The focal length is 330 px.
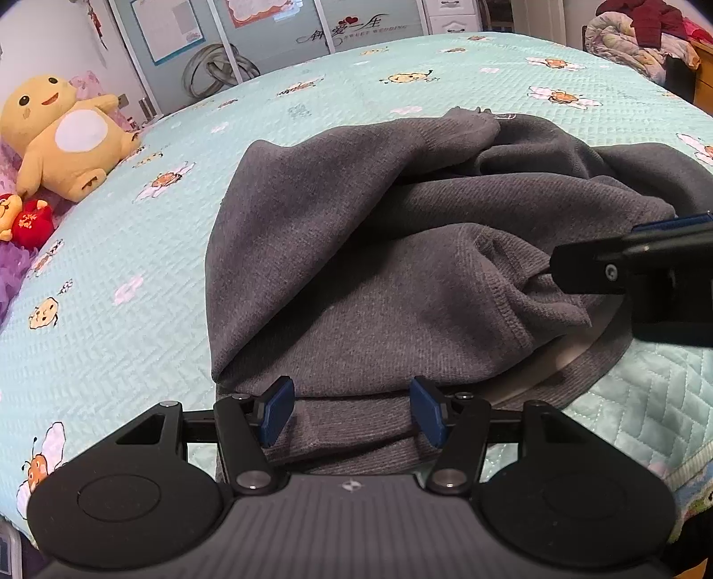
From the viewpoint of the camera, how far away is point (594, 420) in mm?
135

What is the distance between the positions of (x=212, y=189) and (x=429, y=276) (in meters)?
0.397

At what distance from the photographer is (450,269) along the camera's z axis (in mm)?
164

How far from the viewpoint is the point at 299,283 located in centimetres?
19.0

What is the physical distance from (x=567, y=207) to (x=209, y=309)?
22.3 centimetres

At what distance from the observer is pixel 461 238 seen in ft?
0.538

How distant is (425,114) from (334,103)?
23.3 centimetres

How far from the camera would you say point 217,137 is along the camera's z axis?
0.642 m

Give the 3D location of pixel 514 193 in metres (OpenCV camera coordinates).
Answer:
(0.091, -0.061, 0.163)

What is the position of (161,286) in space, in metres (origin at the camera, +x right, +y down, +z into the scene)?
(-0.205, -0.017, 0.317)

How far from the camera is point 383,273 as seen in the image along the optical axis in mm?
211

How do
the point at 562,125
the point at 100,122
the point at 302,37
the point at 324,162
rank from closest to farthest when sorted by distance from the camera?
the point at 324,162 → the point at 562,125 → the point at 100,122 → the point at 302,37

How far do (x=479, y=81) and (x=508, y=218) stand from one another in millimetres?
572

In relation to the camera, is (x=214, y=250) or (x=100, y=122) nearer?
(x=214, y=250)

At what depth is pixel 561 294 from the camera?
0.147 metres

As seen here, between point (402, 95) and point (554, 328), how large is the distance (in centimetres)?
56.5

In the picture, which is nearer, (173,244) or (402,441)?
(402,441)

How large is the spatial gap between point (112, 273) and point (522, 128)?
1.683 feet

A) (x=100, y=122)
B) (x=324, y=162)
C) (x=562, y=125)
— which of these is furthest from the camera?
(x=100, y=122)

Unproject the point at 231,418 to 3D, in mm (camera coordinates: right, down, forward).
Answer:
(-35, 34, 88)

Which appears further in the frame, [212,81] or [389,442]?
[212,81]

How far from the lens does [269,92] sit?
2.745ft

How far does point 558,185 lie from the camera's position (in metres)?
0.149
